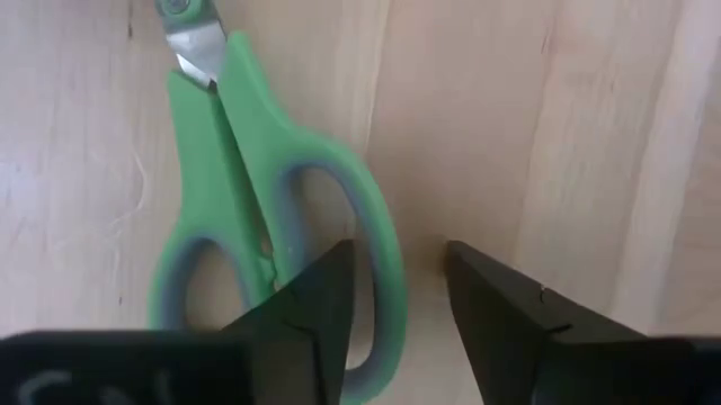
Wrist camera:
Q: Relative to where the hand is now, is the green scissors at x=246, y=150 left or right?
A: left
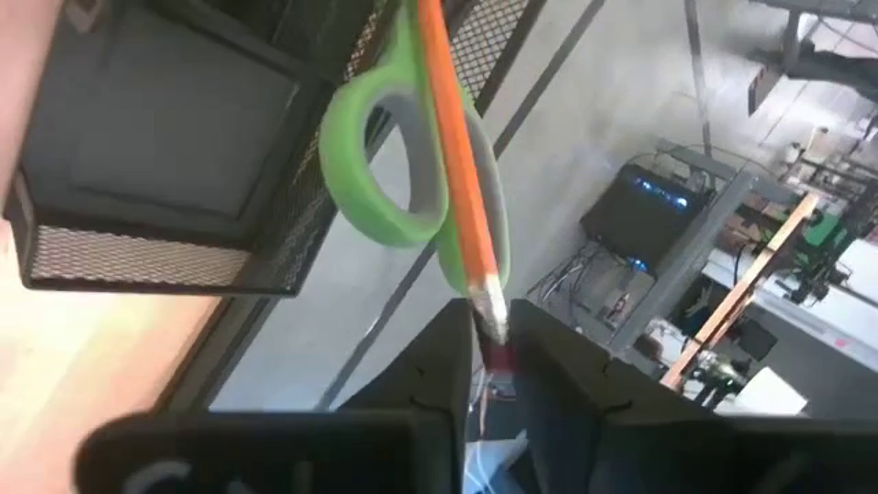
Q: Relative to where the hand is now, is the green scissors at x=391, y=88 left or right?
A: left
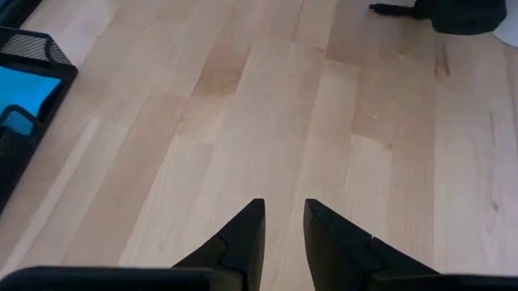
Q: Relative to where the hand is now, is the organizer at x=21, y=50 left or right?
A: left
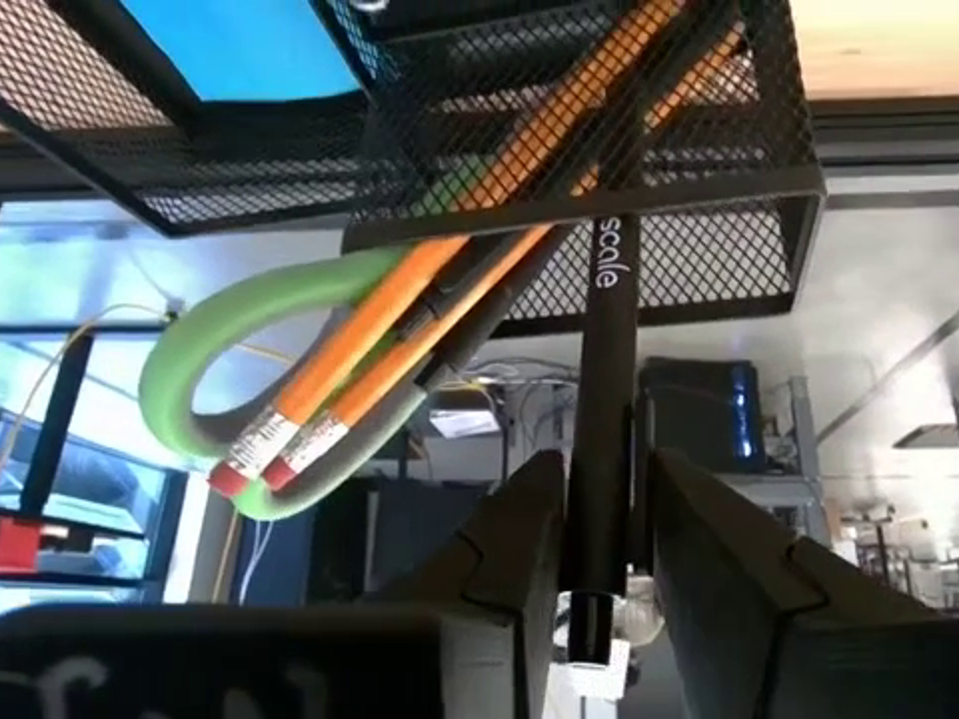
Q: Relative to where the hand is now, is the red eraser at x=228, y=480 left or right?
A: left
